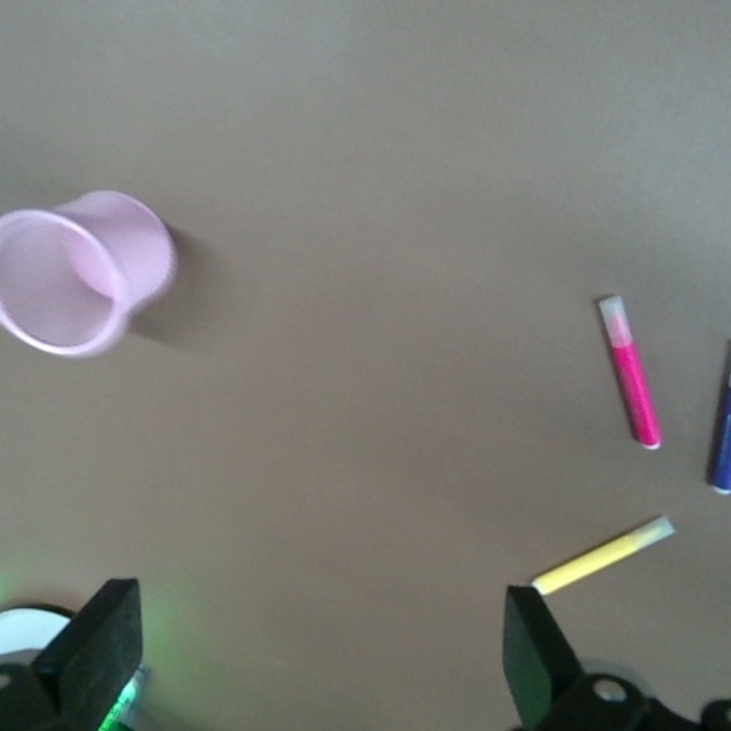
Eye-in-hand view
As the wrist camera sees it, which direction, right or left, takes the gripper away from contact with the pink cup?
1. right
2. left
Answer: 1.
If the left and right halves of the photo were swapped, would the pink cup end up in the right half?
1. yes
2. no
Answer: 1.
